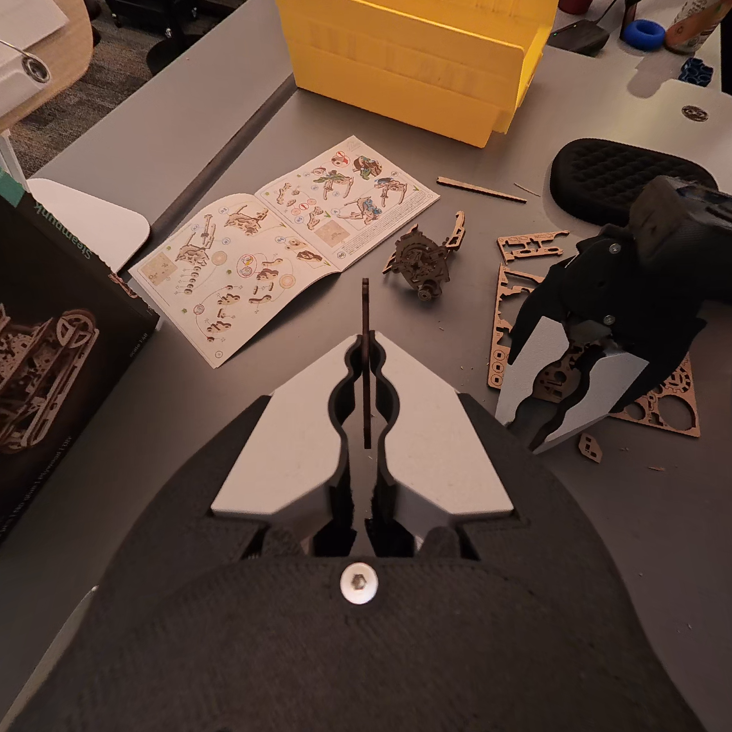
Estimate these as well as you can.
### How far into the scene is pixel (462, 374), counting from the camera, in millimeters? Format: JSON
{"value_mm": 278}

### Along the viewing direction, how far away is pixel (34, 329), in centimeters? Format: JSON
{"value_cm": 18.8}

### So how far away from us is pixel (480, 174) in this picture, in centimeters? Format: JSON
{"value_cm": 37.4}

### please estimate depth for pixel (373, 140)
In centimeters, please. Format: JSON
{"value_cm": 38.8}

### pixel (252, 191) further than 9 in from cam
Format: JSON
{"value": true}

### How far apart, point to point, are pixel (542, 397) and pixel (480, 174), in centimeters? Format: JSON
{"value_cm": 27.7}

